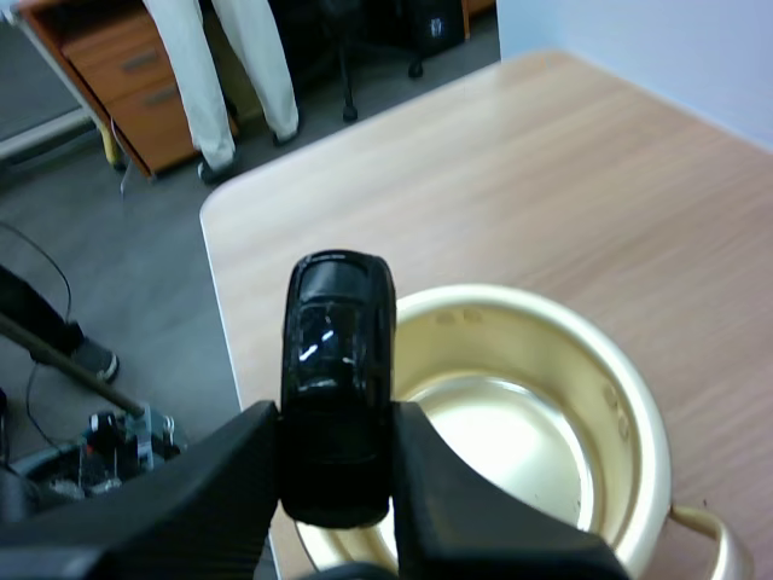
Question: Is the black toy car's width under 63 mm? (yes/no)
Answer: yes

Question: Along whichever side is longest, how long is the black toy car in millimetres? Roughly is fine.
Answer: 68 mm

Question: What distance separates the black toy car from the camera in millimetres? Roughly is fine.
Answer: 107 mm

